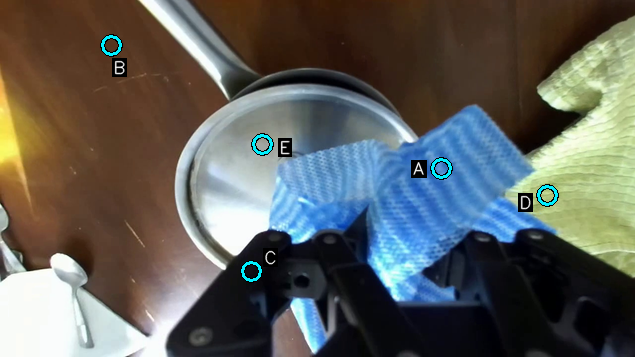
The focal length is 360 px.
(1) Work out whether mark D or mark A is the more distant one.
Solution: mark D
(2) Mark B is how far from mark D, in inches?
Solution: 15.9 in
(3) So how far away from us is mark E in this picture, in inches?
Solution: 9.6 in
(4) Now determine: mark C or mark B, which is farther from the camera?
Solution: mark B
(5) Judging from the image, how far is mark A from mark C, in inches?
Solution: 3.2 in
